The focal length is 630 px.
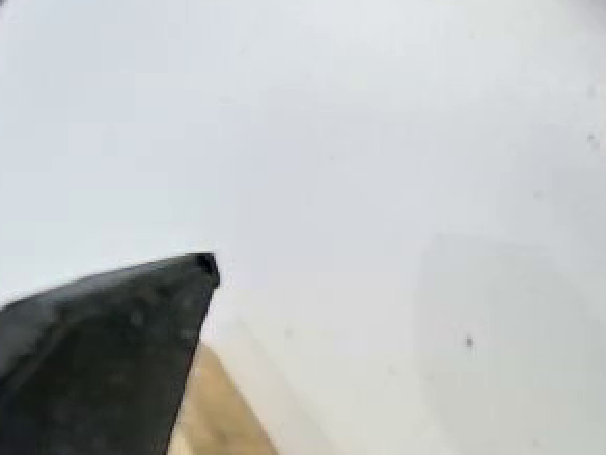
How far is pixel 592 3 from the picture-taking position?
129 millimetres

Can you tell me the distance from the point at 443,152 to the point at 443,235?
21mm

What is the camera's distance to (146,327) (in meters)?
0.09

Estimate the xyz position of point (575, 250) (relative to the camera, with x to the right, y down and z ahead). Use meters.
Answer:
(0.052, 0.004, 0.113)

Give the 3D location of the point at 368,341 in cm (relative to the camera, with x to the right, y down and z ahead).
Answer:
(1.4, 2.5, 13.7)

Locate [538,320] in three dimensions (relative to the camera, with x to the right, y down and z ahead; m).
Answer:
(0.044, 0.018, 0.113)

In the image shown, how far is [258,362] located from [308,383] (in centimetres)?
1.7

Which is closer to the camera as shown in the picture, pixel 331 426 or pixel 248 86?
pixel 331 426

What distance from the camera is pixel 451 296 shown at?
0.419ft

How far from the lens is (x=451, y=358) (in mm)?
122

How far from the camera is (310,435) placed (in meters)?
0.14

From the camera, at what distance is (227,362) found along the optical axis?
0.16m

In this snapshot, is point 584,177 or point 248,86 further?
point 248,86

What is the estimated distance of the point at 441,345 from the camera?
12.5 centimetres

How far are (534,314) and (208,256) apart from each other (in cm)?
6.1

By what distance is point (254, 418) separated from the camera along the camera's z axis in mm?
149

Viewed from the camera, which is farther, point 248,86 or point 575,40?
point 248,86

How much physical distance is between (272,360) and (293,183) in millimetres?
48

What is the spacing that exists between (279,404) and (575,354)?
7.0cm

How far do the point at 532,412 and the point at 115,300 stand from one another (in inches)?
2.88

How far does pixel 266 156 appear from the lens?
7.29 inches
